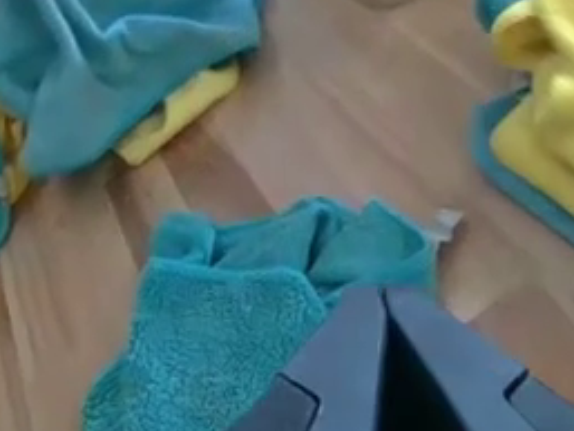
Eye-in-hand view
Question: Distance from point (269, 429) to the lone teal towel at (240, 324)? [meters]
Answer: approx. 0.286 m

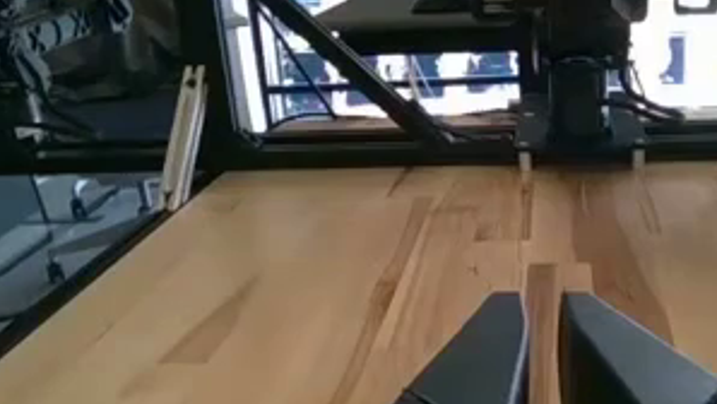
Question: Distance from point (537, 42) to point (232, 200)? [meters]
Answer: approx. 0.318 m

